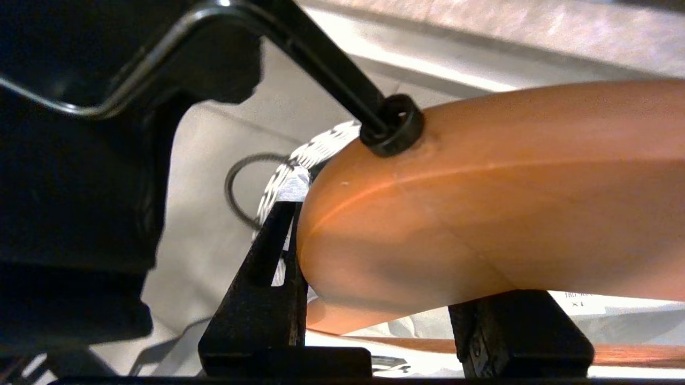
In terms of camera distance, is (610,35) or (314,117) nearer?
(610,35)

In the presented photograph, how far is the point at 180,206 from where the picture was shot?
98.2cm

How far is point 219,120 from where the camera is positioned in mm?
1000

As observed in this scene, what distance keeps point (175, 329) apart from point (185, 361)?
1.089 feet

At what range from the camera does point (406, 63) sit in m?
0.767

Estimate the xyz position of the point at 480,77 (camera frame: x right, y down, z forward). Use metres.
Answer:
(0.278, -0.235, 0.706)

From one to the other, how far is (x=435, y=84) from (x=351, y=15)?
0.253 meters

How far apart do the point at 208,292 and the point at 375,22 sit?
760 mm

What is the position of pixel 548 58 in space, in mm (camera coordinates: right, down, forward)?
(317, -207, 532)

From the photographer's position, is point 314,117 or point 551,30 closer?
point 551,30

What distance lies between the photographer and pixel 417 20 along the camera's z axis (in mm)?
595

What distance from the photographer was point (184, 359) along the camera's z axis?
626mm

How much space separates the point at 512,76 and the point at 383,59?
0.279 meters

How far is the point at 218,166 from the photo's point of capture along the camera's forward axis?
97.1 centimetres

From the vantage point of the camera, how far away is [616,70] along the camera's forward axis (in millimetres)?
495

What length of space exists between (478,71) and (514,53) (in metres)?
0.142

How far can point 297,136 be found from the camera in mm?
917

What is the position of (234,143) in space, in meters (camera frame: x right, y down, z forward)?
(-0.309, -0.137, 0.971)

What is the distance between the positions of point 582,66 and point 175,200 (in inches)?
39.04

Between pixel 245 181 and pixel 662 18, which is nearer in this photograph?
pixel 662 18

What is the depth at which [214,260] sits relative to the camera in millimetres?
919
